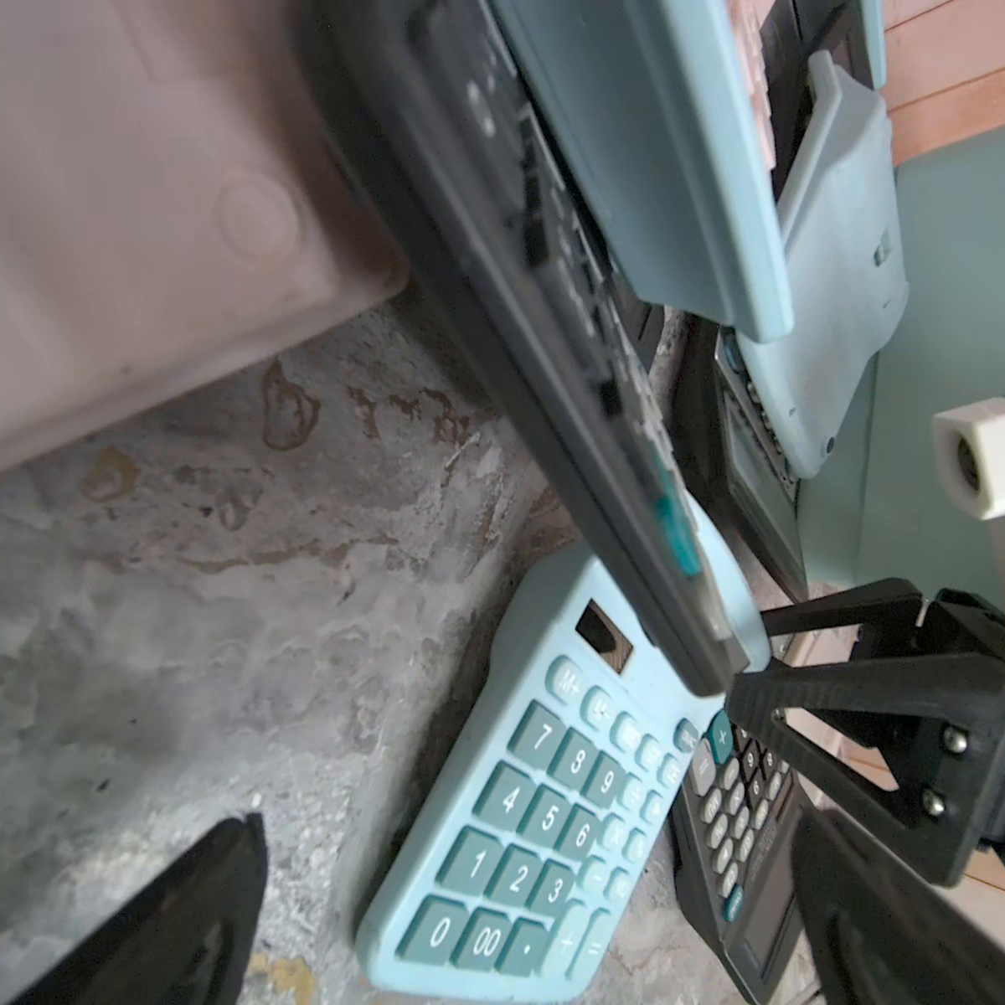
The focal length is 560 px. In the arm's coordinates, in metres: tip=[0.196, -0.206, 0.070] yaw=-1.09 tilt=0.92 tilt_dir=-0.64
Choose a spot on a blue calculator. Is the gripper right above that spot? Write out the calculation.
Blue calculator: pixel (501, 898)
Spot straight below the gripper: (345, 728)
Error right in the picture ~ 0.031 m
Error up in the picture ~ -0.049 m
Picture right, in the arm's axes = (cos(yaw), sin(yaw)) = (cos(-1.09), sin(-1.09)) = (0.462, -0.887)
Picture up, in the arm's axes = (-sin(yaw), cos(yaw)) = (0.887, 0.462)
Move = error right * picture right + error up * picture up = 0.031 * (0.462, -0.887) + (-0.049) * (0.887, 0.462) = (-0.029, -0.050) m
New position = tip + move = (0.196, -0.206) + (-0.029, -0.050) = (0.167, -0.256) m
Distance to move = sqrt((-0.029)**2 + (-0.050)**2) = 0.058 m
Lined up (within 0.02 m)? 0.058 >= 0.02, so no
